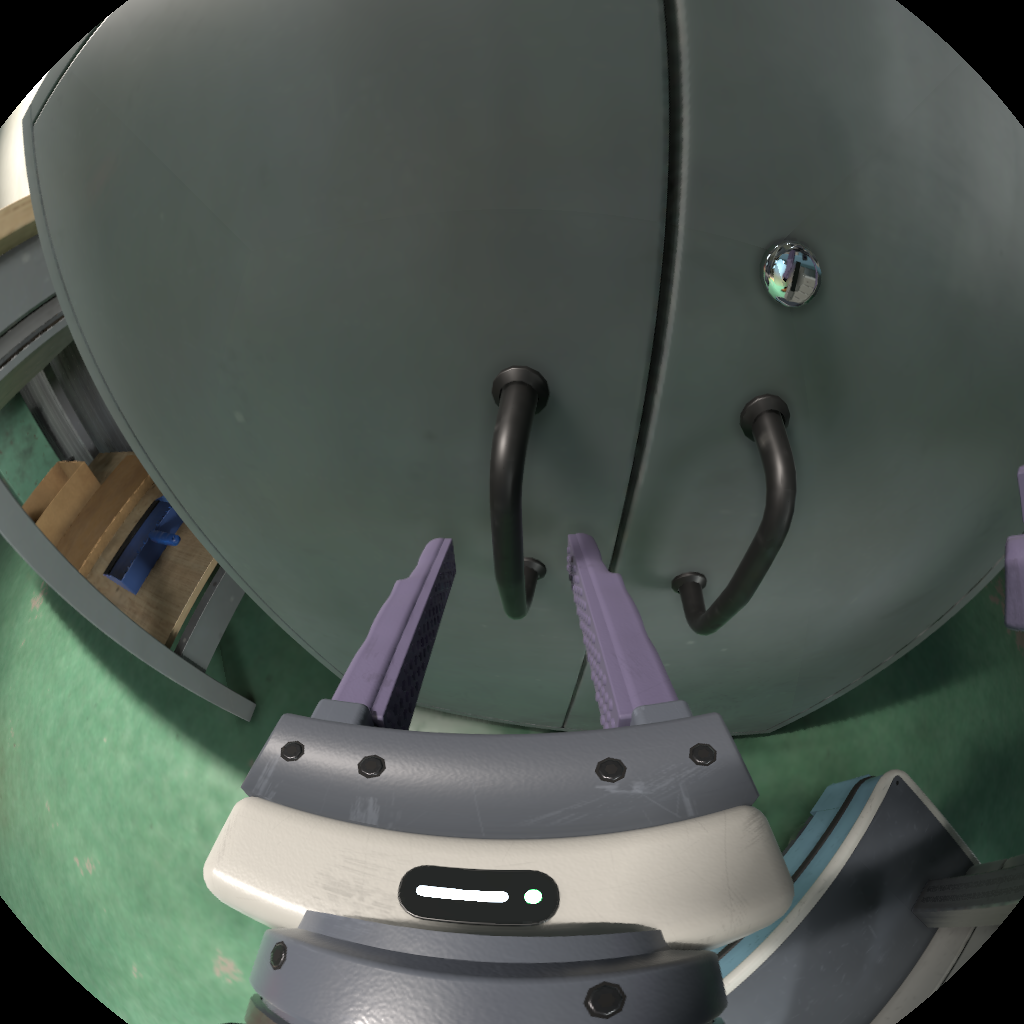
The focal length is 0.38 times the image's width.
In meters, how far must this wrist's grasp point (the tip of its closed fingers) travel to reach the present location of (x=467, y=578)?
0.08

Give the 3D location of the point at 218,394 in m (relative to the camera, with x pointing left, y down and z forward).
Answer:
(0.154, -0.062, 0.155)

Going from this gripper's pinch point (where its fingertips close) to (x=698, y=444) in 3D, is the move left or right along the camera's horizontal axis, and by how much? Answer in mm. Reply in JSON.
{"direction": "right", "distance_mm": 72}

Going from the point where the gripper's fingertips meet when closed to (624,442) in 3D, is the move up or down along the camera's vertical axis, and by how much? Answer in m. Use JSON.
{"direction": "up", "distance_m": 0.045}

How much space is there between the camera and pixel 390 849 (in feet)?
0.11

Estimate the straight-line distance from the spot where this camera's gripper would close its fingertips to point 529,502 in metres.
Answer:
0.03

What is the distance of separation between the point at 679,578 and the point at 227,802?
2.852 feet

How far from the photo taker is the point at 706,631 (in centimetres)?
15.6

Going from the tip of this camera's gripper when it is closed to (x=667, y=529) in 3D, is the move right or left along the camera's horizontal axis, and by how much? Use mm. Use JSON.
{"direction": "right", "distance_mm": 74}

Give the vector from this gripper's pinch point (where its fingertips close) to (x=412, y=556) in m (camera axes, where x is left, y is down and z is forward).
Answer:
(0.060, 0.009, 0.060)

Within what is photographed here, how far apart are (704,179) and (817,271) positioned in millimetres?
44

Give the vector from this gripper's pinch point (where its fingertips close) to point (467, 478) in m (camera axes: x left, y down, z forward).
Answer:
(0.019, -0.033, 0.004)

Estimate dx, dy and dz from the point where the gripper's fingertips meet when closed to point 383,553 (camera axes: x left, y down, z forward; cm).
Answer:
(8.0, 0.8, 6.4)

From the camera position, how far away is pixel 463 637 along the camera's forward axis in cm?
30.7

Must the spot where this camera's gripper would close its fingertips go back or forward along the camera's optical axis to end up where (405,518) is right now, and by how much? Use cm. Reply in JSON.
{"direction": "forward", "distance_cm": 3.4}

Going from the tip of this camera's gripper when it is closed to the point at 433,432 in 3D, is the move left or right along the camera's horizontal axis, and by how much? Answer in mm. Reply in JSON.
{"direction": "left", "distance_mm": 32}

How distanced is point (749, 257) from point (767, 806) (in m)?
0.78

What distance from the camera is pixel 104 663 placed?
60.6 centimetres

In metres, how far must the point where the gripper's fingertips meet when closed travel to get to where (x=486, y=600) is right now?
0.10

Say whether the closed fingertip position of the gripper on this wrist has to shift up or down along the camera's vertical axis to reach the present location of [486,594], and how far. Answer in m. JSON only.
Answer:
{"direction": "down", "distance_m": 0.035}
